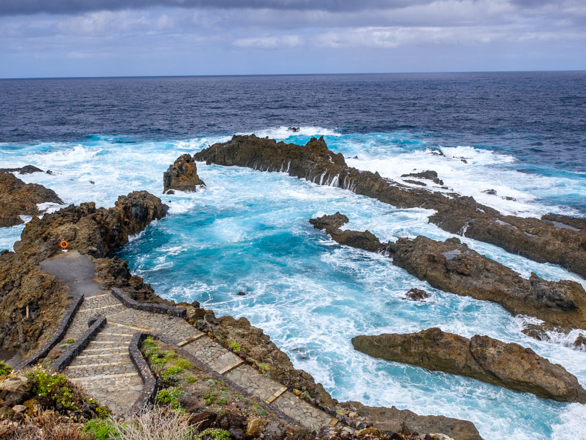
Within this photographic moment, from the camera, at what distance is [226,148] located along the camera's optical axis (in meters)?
45.0

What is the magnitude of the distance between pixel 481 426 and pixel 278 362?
5.98 m

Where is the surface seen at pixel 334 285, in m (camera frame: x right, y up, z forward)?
(1.87, -3.00, 21.32)

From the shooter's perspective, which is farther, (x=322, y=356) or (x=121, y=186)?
(x=121, y=186)

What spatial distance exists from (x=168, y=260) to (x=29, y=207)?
11.3 meters

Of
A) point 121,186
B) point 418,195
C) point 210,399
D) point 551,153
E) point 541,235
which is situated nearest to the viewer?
point 210,399

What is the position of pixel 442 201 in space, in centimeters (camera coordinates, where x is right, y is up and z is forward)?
(950, 108, 3010)

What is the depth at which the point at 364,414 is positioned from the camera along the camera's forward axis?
12.3 metres

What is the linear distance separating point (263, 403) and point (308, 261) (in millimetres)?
13396

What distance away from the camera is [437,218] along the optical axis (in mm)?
28262

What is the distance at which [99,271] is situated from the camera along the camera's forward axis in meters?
19.0

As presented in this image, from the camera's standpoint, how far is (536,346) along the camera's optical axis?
16.6 meters

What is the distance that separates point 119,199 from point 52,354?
57.2 feet

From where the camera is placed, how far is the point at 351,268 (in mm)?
23004

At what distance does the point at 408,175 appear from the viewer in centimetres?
3714

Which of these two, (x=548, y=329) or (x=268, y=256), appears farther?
(x=268, y=256)

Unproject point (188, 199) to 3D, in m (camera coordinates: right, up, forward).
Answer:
(-7.66, 1.37, 35.20)

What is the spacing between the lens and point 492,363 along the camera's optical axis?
47.8ft

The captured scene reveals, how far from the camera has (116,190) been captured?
119 feet

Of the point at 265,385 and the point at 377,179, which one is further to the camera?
the point at 377,179

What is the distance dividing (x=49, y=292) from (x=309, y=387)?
10506mm

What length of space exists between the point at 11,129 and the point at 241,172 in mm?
41623

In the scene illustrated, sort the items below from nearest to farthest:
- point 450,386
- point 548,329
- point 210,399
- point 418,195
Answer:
point 210,399 < point 450,386 < point 548,329 < point 418,195
